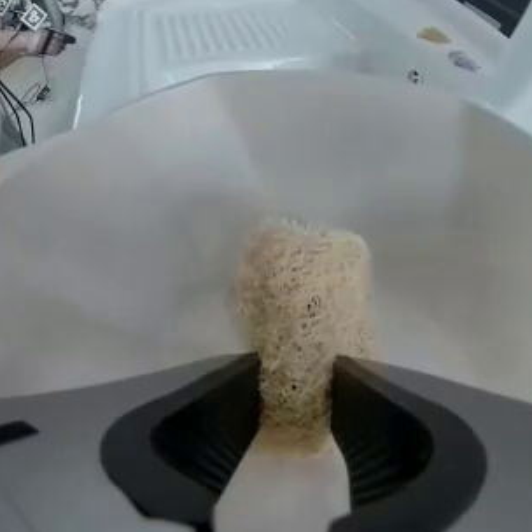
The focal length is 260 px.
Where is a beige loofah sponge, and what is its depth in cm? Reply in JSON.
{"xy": [301, 277], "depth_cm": 10.0}
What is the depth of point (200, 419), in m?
0.065
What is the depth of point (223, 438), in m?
0.075
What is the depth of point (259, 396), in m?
0.099
